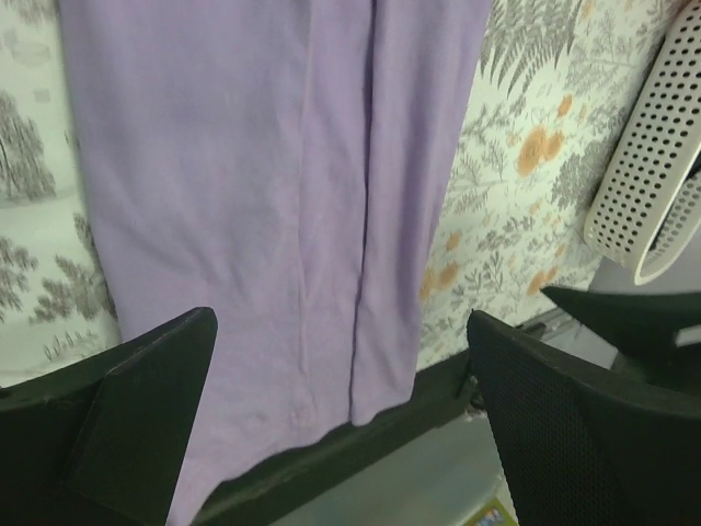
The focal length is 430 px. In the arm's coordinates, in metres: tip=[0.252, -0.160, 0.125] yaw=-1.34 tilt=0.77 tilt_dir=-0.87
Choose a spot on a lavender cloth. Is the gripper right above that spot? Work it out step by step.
Lavender cloth: at (268, 141)
Going straight down, the gripper lands at: (200, 217)
Offset right in the image: about 0.042 m
Offset up in the image: about 0.031 m
Image right, in the arm's axes = (cos(yaw), sin(yaw)) = (cos(-1.34), sin(-1.34)) = (0.229, -0.973)
Image up, in the arm's axes = (-sin(yaw), cos(yaw)) = (0.973, 0.229)
Move = offset right * image right + offset up * image up = 0.042 * (0.229, -0.973) + 0.031 * (0.973, 0.229) = (0.040, -0.034) m
Target = tip + move = (0.252, -0.160) + (0.040, -0.034) = (0.292, -0.194) m
Distance to move = sqrt(0.040^2 + (-0.034)^2) = 0.052 m
Lined up (within 0.02 m)? 0.052 >= 0.02, so no
